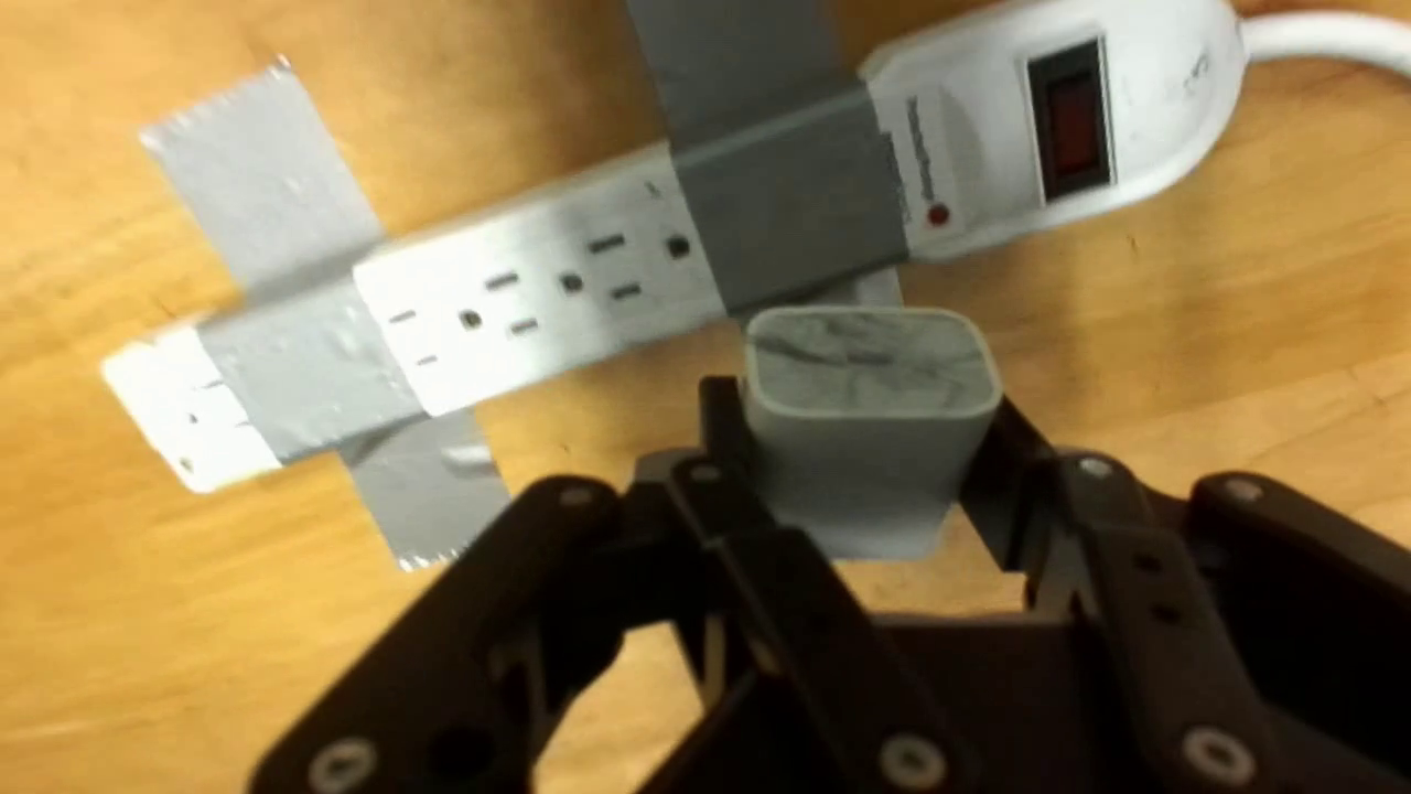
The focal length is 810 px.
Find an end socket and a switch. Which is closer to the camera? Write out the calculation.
End socket: pixel (216, 408), depth: about 22.1 cm
Switch: pixel (1069, 121), depth: about 17.2 cm
Comparison: 17.2 < 22.1
Closer to the camera: switch
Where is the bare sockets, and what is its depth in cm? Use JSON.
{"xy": [546, 289], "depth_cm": 20.4}
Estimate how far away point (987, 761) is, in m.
0.079
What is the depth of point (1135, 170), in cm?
18.0
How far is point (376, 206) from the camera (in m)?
0.224
